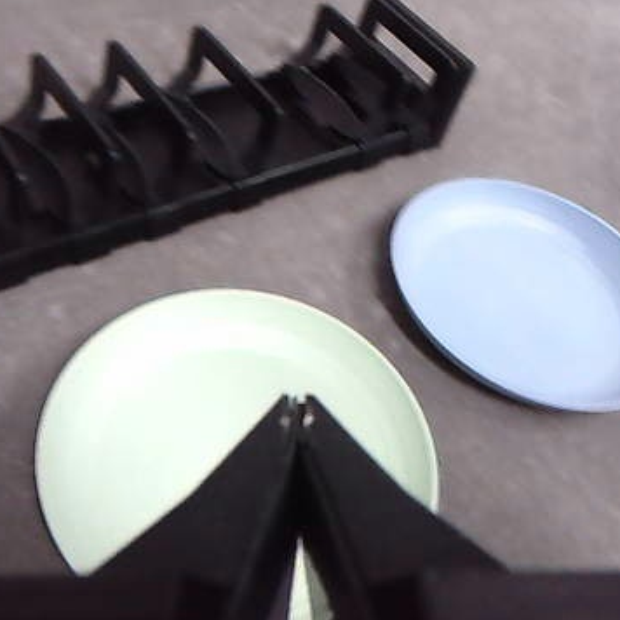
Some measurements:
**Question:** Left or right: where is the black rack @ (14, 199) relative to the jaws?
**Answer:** Left.

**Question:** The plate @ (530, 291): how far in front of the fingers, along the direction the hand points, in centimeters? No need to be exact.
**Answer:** 39 cm.

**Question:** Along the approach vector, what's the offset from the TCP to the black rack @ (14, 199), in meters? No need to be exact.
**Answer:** 0.30 m.

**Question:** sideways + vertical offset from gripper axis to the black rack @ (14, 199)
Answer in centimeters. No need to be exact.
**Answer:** 15 cm to the left; 5 cm down.

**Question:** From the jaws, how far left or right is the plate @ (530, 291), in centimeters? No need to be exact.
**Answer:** 16 cm to the right.

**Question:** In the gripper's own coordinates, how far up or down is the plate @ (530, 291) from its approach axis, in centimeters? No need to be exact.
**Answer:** 14 cm down.

